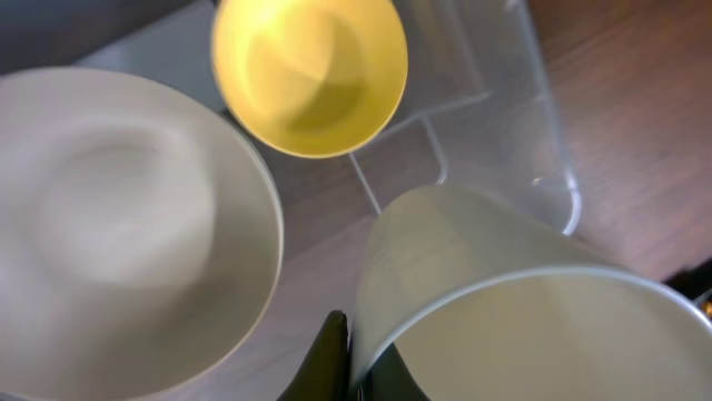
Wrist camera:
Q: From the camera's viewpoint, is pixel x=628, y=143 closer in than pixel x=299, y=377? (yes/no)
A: no
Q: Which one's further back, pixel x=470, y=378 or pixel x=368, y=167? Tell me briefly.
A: Pixel x=368, y=167 is more distant.
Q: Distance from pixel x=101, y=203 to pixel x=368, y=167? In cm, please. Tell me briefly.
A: The distance is about 20 centimetres.
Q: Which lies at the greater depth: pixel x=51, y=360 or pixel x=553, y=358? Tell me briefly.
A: Pixel x=51, y=360 is the more distant one.
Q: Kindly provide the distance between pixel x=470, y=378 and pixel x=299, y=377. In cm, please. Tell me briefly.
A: approx 9 centimetres
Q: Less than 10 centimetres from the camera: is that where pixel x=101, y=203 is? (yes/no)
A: no
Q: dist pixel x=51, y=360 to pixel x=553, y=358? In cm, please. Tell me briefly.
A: Roughly 29 centimetres in a straight line.
